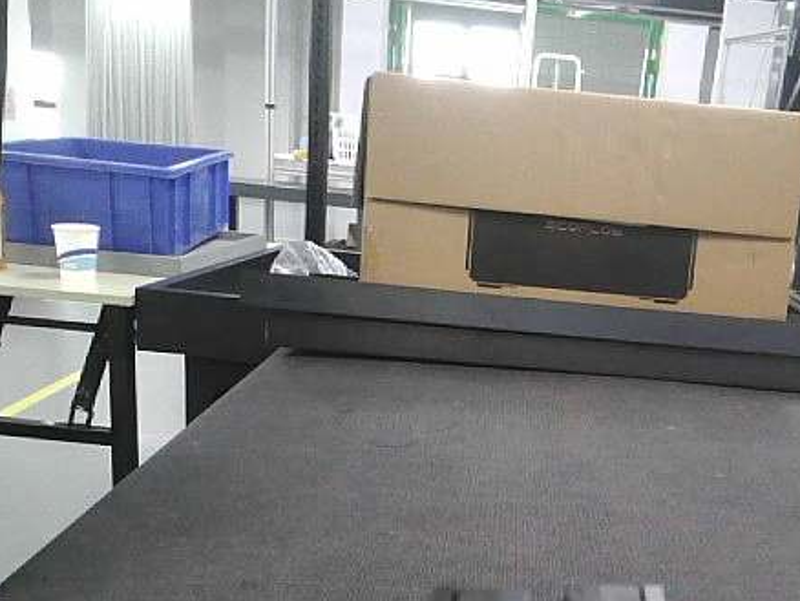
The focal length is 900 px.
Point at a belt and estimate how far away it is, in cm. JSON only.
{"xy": [698, 505], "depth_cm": 63.8}
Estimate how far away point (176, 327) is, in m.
1.36
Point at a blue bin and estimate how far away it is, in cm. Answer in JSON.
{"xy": [115, 190], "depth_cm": 149.9}
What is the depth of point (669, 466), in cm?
70.7
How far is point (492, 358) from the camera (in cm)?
96.2
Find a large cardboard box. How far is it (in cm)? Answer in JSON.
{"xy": [579, 194], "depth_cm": 93.3}
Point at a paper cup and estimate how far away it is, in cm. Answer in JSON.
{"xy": [75, 247], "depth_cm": 142.2}
